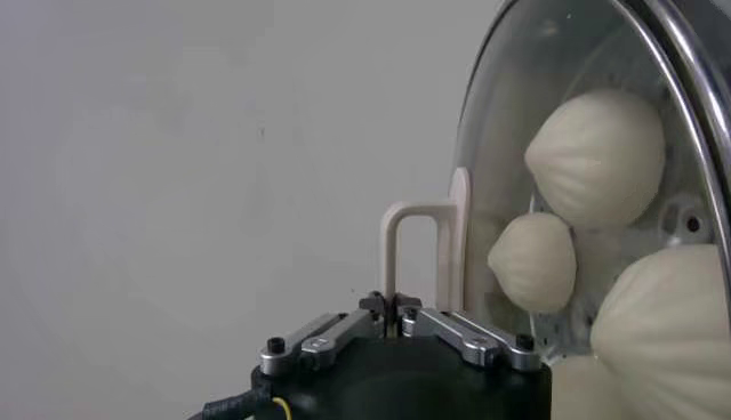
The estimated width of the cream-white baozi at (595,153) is 2.6 inches.
